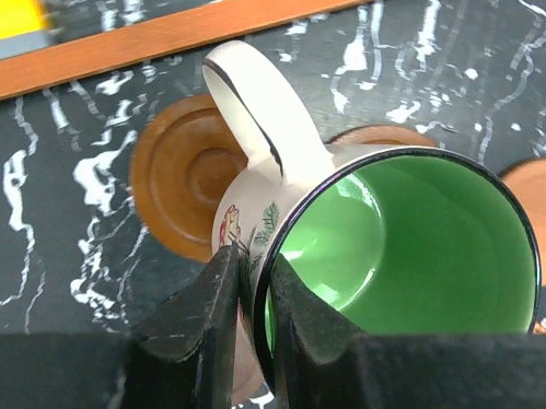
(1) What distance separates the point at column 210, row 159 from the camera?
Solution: roughly 27.6cm
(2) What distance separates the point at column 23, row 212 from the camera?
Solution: roughly 27.8cm
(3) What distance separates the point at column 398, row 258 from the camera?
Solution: roughly 20.9cm
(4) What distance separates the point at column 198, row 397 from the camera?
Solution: roughly 6.1cm
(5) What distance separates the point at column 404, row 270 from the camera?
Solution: roughly 20.5cm
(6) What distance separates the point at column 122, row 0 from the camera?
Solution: roughly 26.4cm
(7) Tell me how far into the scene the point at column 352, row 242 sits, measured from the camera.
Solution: roughly 21.3cm
